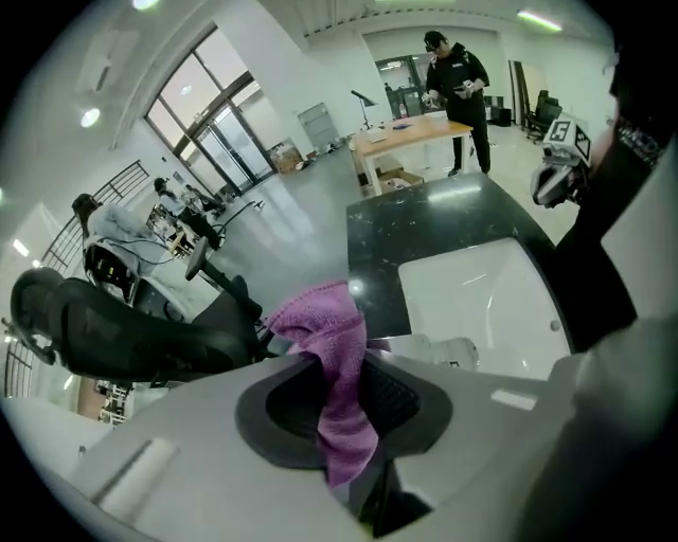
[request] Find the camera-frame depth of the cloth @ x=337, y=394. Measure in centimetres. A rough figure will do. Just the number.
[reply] 9
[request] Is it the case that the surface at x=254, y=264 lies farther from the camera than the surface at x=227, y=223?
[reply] no
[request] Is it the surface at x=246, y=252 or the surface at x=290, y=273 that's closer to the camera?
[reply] surface at x=290, y=273
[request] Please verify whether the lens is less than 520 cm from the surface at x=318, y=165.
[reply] yes
